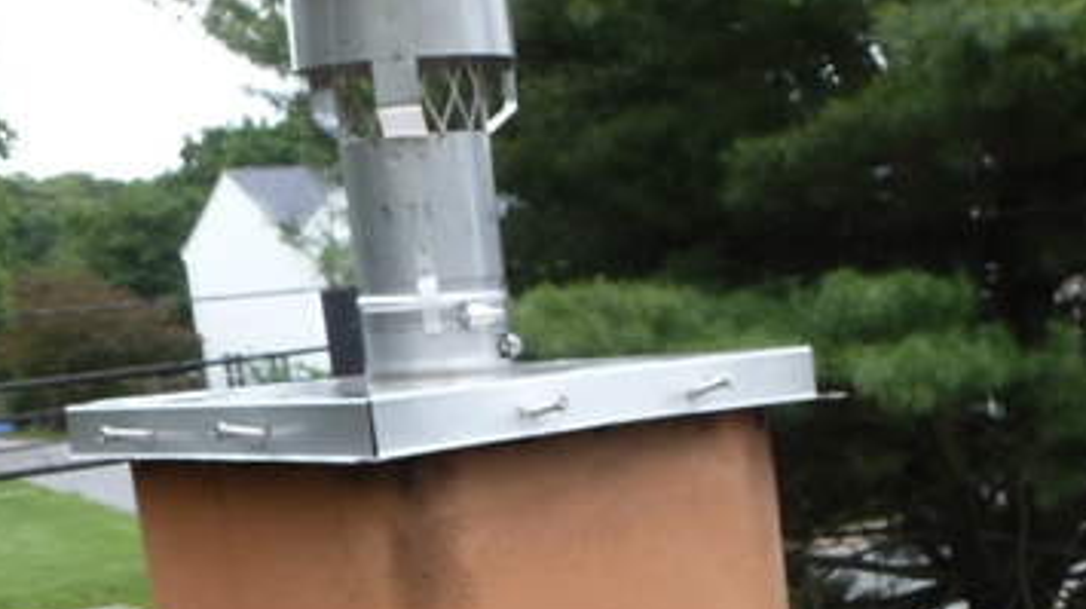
From the camera's point of view, is the chimney cap flashing at (435, 408) more than 3ft away? Write 1 for yes and 0 for no.
1
Find the distance between point (377, 65) and the camera. Tell me briefly.
Roughly 6.2ft.
Estimate the distance that separates the chimney cap flashing at (435, 408) and point (469, 283). Tell me briefly.
approx 0.7ft
